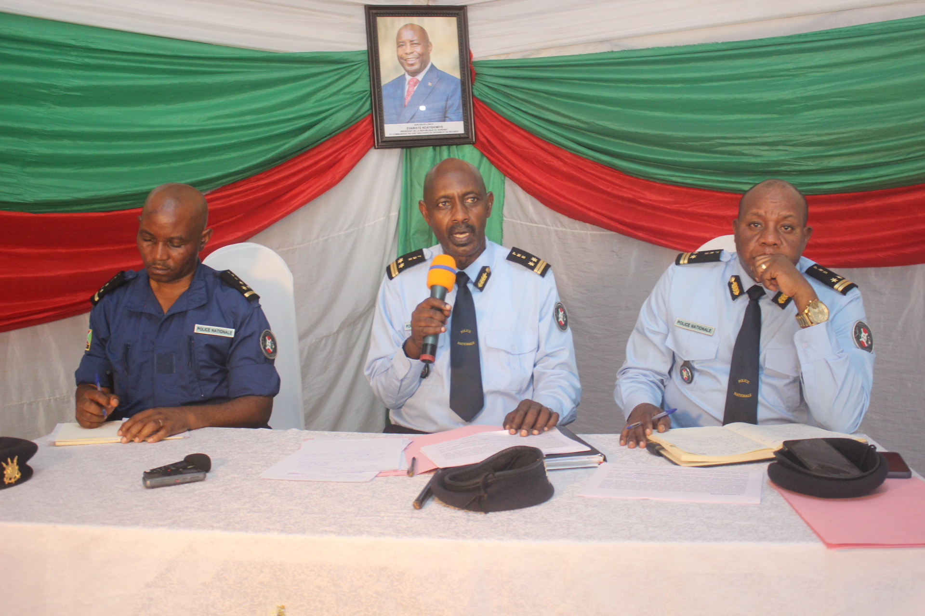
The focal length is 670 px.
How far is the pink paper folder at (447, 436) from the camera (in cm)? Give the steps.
Opposite edges: (377, 475), (502, 428)
True span ≈ 35.2 cm
Span in pixels = √((502 - 377)² + (475 - 428)²) = 134 px
Depth = focal length × true span / span in pixels = 670 × 35.2 / 134 = 176.0 cm
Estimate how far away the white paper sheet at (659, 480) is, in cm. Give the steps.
Opposite edges: (589, 479), (761, 488)
True span ≈ 36.7 cm
Span in pixels = √((761 - 589)² + (488 - 479)²) = 172 px
Depth = focal length × true span / span in pixels = 670 × 36.7 / 172 = 143.0 cm
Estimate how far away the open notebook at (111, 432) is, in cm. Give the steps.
Opposite edges: (54, 439), (187, 432)
True span ≈ 37.2 cm
Span in pixels = √((187 - 54)² + (439 - 432)²) = 133 px
Depth = focal length × true span / span in pixels = 670 × 37.2 / 133 = 187.4 cm
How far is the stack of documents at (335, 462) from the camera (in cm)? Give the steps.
Opposite edges: (266, 470), (406, 470)
True span ≈ 34.0 cm
Span in pixels = 406 - 266 = 140 px
Depth = focal length × true span / span in pixels = 670 × 34.0 / 140 = 162.7 cm
